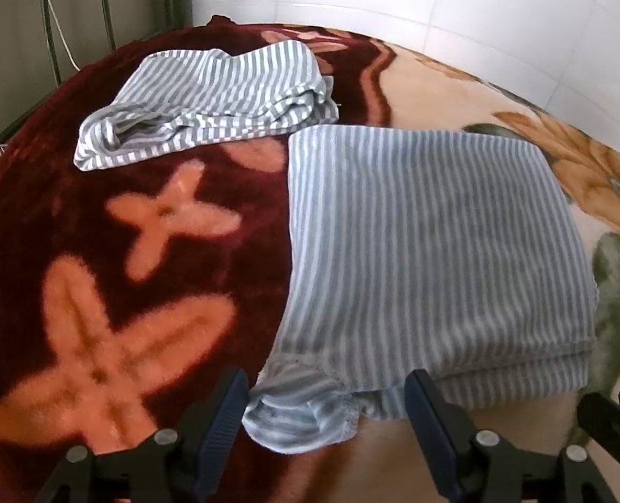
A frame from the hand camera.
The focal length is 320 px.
Q1. Tell me which of the blue-and-white striped pants near (432,258) and the point at (402,51) is more distant from the lens.
(A) the blue-and-white striped pants near (432,258) (B) the point at (402,51)
A1. (B)

Q2. I want to know how far the point at (406,473) is from the camera.
(A) 0.55 m (B) 0.13 m (C) 0.06 m (D) 0.27 m
A2. (B)

Q3. Camera-wise, the point at (154,465) or the point at (362,284), which is closer?
(A) the point at (362,284) (B) the point at (154,465)
A3. (B)

Q4. how far away is the point at (145,433) from the camera in this shot
(A) 0.13 m (B) 0.24 m
A4. (A)

